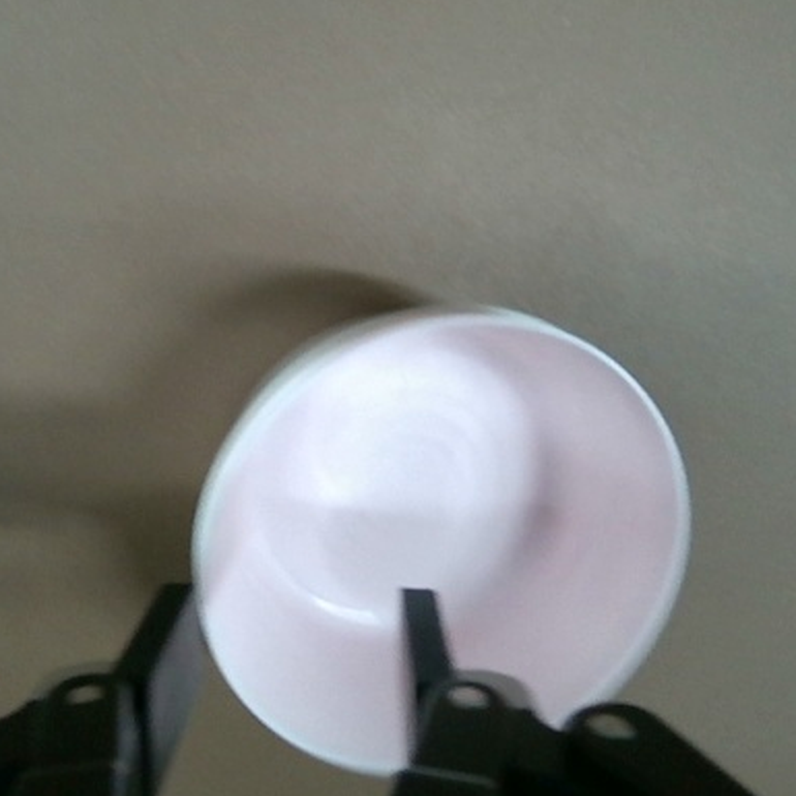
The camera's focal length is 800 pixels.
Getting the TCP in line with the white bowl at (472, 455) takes 45 millimeters right and 31 millimeters up.
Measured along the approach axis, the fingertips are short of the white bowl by 61 millimeters.
